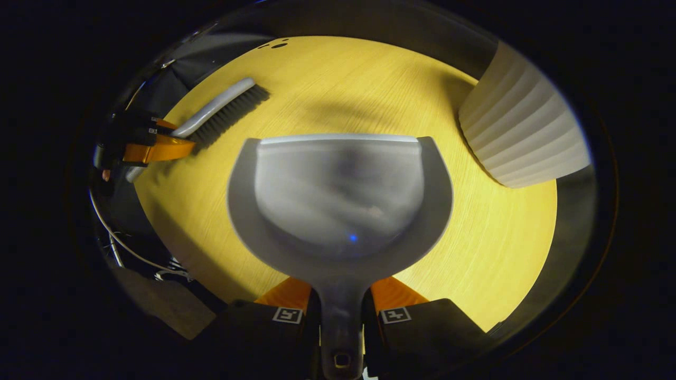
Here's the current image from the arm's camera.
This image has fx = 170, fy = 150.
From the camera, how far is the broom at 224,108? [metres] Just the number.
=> 0.185
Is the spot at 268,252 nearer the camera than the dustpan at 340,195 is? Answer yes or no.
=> yes
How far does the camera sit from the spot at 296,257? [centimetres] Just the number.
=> 14.1
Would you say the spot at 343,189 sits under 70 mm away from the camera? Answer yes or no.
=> no
